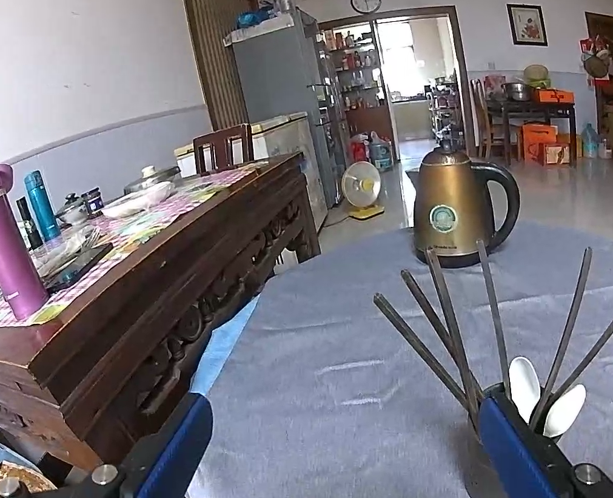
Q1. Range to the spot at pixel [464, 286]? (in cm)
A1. 59.7 cm from the camera.

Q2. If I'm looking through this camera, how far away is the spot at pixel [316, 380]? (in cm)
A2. 47.2 cm from the camera.

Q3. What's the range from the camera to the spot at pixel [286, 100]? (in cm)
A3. 295.8 cm.

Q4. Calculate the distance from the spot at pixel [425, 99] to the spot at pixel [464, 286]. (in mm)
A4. approx 4684 mm

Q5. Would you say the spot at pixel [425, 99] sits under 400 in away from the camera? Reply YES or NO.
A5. YES

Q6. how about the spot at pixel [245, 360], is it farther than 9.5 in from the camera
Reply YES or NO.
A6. YES

